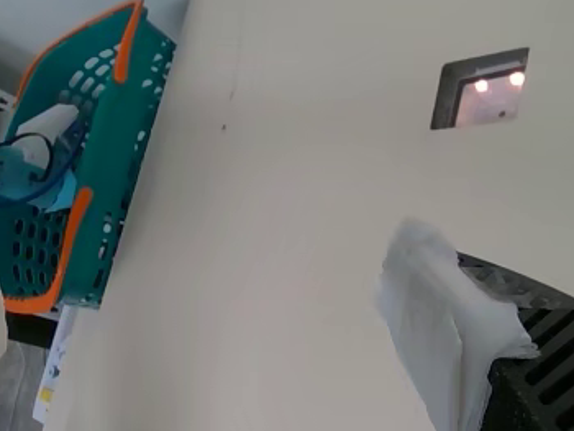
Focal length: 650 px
<question>What's the depth to the surface at (378, 359)? No need to be exact. Tell me briefly.</question>
<answer>The surface at (378, 359) sits about 43 centimeters away.</answer>
<question>Which object has the greater depth, the surface at (153, 341) or the surface at (379, 205)? Tell me briefly.</question>
<answer>The surface at (153, 341).</answer>
<question>quick q: the surface at (136, 110) under 30 centimeters from the cam? Answer yes or no.</question>
<answer>No.</answer>
<question>Which is the more faraway one, the surface at (355, 15) or the surface at (553, 246)? Tell me briefly.</question>
<answer>The surface at (355, 15), I'd say.</answer>
<question>depth of the surface at (381, 212)
No need to be exact. Tell me briefly.</question>
<answer>Roughly 47 centimeters.</answer>
<question>how far between the surface at (136, 110) and the surface at (153, 341)
No need to be exact. Tell me briefly.</question>
<answer>About 27 centimeters apart.</answer>
